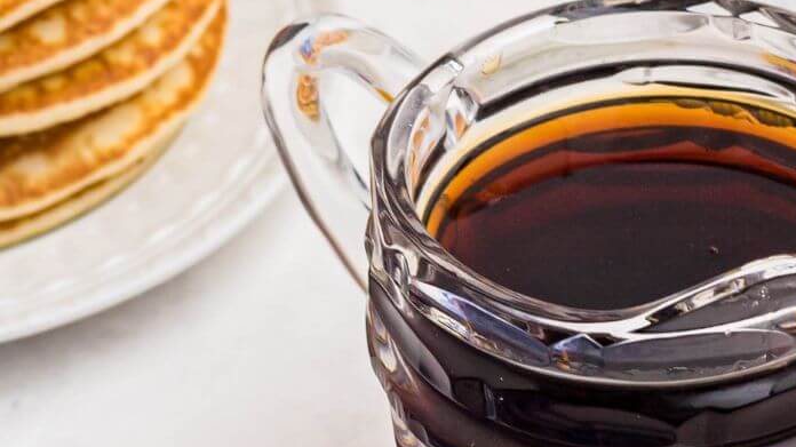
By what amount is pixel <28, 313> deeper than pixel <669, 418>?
10.1 cm
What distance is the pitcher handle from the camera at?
46.3 cm
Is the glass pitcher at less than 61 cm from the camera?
yes
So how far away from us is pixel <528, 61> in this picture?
46.0 cm
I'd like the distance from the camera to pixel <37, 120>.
52.1 cm
